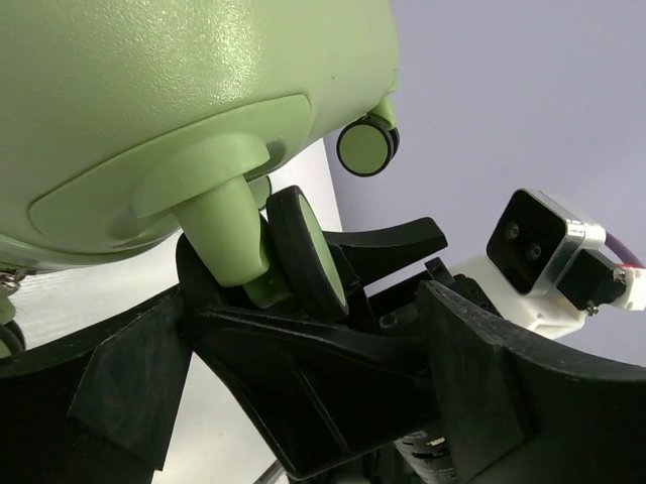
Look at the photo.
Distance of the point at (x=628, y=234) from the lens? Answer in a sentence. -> Measured from the camera, the point at (x=628, y=234) is 24.4 in away.
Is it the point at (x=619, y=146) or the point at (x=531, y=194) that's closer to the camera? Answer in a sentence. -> Comparing the point at (x=619, y=146) with the point at (x=531, y=194), the nearer to the camera is the point at (x=531, y=194).
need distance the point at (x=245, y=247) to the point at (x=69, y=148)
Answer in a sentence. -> The estimated distance from the point at (x=69, y=148) to the point at (x=245, y=247) is 2.0 in.
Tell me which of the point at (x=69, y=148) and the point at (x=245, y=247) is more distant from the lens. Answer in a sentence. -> Comparing the point at (x=245, y=247) and the point at (x=69, y=148), the more distant object is the point at (x=245, y=247).
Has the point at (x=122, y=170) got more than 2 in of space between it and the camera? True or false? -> True
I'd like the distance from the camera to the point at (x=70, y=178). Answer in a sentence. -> From where the picture was taken, the point at (x=70, y=178) is about 3.9 in away.
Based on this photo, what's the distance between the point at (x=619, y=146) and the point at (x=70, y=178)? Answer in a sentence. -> The direct distance between the point at (x=619, y=146) and the point at (x=70, y=178) works out to 29.6 in.
